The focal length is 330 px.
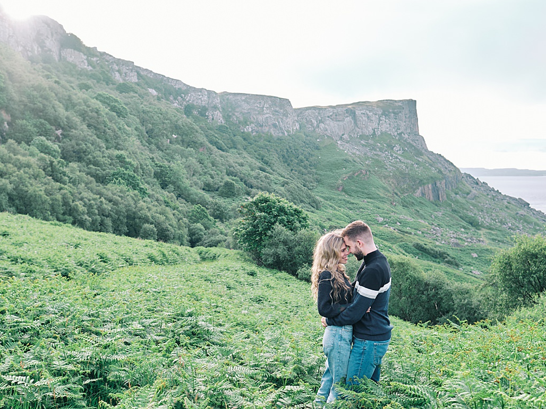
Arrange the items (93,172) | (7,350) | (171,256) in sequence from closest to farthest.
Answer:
(7,350), (171,256), (93,172)

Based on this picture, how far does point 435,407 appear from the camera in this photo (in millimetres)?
4000

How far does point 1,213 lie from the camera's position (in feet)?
82.6

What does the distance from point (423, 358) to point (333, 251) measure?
319 cm

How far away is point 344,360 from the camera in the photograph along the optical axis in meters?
4.75

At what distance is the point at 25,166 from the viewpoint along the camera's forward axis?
40727 mm

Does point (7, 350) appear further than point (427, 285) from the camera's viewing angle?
No

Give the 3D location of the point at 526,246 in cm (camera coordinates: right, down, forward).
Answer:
(1897, 325, 2706)

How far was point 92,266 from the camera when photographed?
49.9 ft

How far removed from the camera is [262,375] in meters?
5.40

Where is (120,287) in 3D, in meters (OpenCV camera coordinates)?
(-4.99, 2.72, 10.09)

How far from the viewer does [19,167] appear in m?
40.1

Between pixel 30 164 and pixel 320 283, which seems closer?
pixel 320 283

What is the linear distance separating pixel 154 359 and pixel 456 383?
13.9 feet

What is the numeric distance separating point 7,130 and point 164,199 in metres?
32.4

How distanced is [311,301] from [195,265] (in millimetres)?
10885

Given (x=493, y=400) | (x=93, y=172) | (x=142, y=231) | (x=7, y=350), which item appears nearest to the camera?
(x=493, y=400)

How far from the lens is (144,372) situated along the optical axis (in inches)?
192

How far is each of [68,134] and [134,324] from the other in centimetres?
7468

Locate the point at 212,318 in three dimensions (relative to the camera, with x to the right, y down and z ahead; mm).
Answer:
(-1666, 3035, 8510)

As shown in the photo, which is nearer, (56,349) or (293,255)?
(56,349)

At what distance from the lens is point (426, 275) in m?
36.8

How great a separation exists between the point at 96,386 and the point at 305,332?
5.48m
